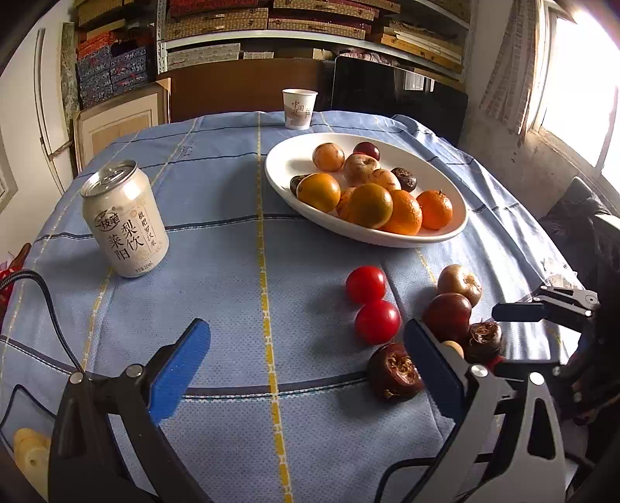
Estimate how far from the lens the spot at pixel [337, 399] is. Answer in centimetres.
13.0 cm
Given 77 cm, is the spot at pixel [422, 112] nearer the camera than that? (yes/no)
No
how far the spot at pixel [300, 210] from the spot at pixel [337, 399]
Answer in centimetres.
15.5 cm
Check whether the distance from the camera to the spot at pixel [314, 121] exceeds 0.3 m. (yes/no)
Yes
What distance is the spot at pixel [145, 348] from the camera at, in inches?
5.3 in
